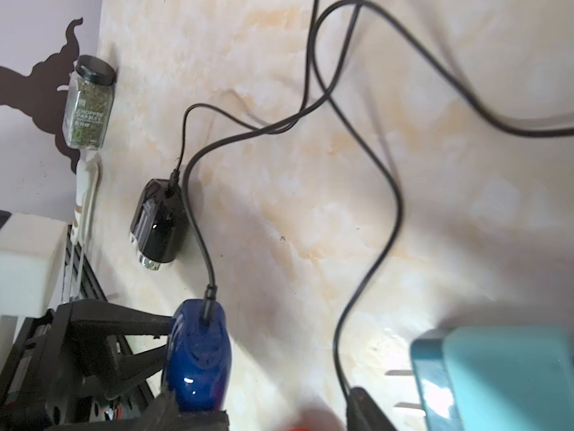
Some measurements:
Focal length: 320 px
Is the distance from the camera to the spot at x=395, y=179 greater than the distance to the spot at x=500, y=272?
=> yes
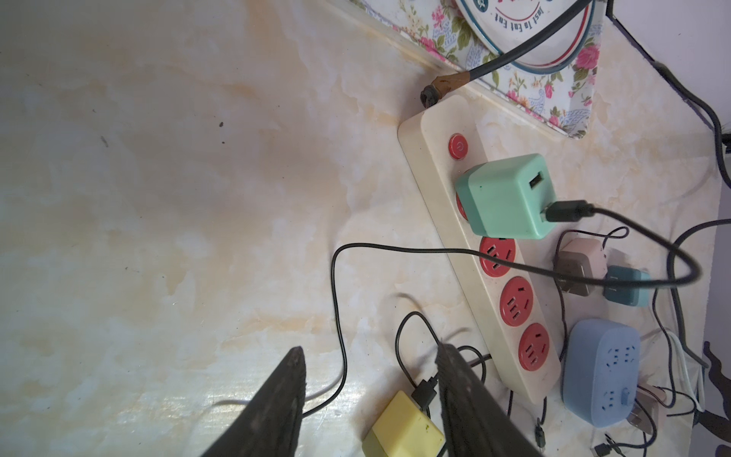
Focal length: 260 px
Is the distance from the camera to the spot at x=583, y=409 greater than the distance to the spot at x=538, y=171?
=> yes
